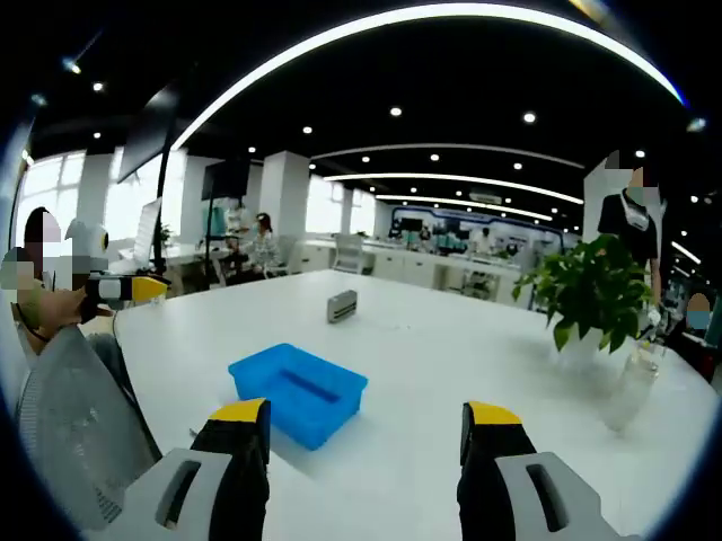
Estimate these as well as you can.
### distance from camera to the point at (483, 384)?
I'd estimate 36.8 centimeters.

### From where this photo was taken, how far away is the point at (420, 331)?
It's roughly 62.1 centimeters from the lens.

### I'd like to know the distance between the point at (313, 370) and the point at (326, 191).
I'd say 532.4 centimeters.

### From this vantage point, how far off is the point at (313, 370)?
Roughly 33.1 centimeters.

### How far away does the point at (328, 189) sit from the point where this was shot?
I'd say 503.6 centimeters.

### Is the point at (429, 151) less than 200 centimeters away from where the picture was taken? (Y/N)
N

